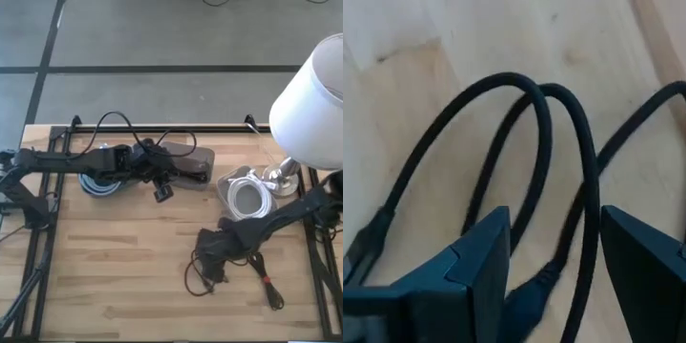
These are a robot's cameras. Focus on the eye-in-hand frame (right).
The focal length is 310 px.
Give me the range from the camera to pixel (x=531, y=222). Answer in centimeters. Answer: 15.0 cm
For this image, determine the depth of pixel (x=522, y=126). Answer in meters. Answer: 0.148 m
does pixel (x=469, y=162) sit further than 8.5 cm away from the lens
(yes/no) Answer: yes
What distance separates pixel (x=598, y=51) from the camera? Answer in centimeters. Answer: 14.1 cm
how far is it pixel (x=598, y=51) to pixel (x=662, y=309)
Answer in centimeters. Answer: 11.3 cm
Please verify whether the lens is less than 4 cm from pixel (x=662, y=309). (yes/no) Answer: no
